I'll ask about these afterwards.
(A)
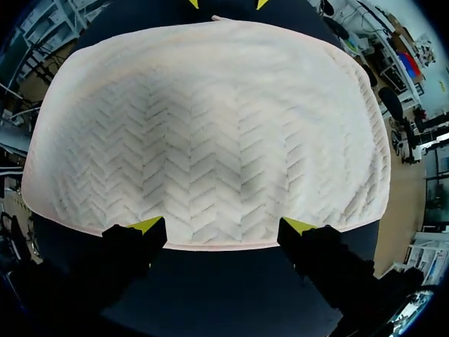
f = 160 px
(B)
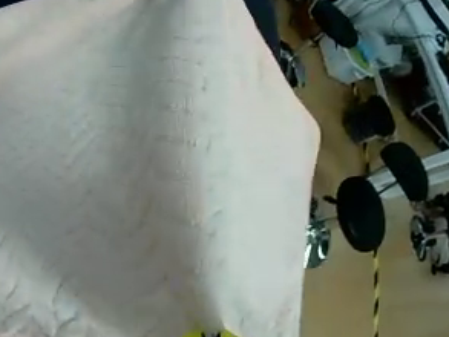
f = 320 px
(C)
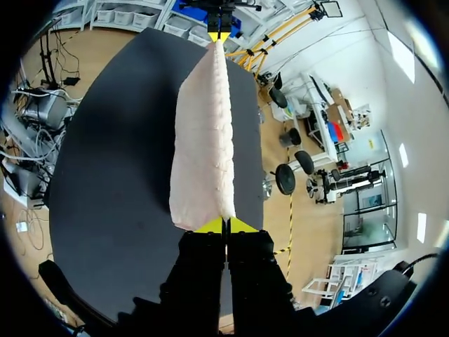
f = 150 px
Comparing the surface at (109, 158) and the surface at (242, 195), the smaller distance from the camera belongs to the surface at (109, 158).
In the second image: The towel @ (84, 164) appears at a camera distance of 0.192 m.
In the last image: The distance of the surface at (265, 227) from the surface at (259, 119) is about 1.276 m.
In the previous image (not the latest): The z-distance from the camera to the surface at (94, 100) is 0.208 m.
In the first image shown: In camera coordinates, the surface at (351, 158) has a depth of 0.176 m.
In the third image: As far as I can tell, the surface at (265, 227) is 1.521 m from the camera.
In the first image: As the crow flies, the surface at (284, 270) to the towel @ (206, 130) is 0.190 m.
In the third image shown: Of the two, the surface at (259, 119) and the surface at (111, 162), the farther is the surface at (259, 119).
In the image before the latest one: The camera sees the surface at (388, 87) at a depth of 2.631 m.
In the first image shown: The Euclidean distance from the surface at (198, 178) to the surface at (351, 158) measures 0.211 m.
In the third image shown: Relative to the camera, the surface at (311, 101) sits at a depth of 1.675 m.
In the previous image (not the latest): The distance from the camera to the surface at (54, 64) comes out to 0.215 m.
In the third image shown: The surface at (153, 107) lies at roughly 0.379 m from the camera.
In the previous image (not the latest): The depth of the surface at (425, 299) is 1.980 m.
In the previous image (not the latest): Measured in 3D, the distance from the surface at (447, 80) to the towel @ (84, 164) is 1.990 m.
